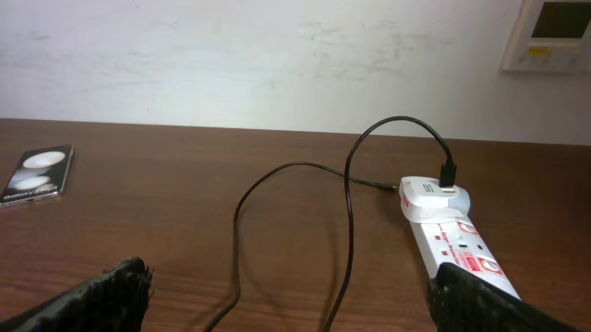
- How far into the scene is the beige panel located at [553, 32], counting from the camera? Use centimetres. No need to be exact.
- 50 centimetres
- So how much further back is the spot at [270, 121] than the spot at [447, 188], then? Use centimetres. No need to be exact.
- 29 centimetres
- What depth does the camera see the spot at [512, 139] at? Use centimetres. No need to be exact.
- 61 centimetres
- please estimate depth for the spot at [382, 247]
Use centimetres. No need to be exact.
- 34 centimetres
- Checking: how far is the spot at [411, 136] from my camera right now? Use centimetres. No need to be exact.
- 62 centimetres
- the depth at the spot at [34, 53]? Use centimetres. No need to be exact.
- 59 centimetres
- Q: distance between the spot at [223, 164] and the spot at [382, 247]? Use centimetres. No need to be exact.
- 29 centimetres
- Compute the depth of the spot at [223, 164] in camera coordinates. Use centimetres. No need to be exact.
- 50 centimetres
